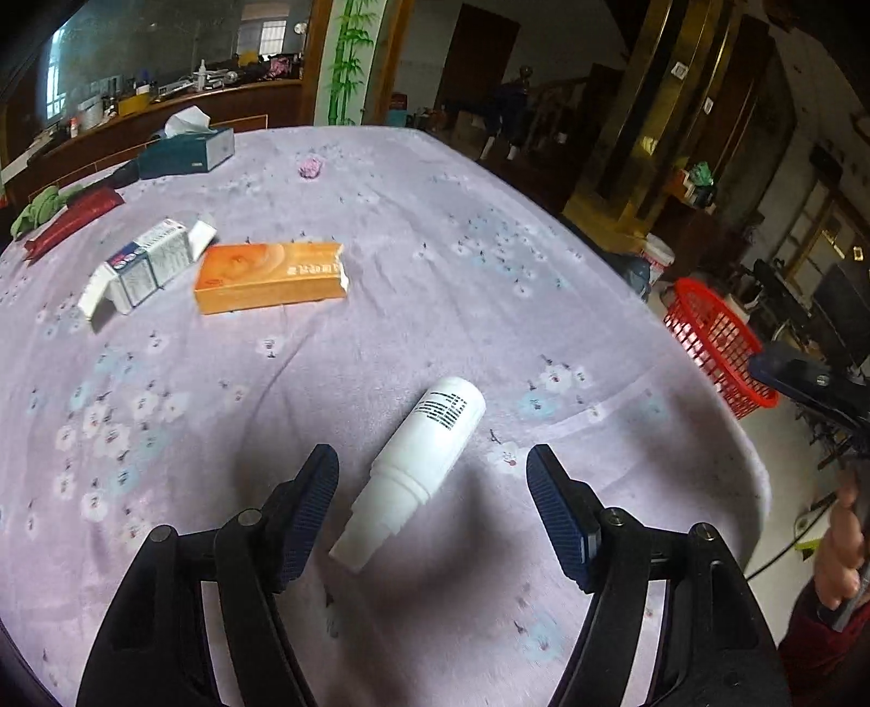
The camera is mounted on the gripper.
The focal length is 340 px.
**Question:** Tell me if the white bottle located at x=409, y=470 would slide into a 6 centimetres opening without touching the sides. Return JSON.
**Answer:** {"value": true}

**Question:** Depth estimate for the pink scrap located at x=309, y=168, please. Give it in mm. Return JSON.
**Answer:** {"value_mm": 343}

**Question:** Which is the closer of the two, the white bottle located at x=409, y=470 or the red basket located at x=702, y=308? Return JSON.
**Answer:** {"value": "white bottle"}

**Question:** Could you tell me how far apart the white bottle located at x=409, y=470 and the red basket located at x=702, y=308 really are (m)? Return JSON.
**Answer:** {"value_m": 0.488}

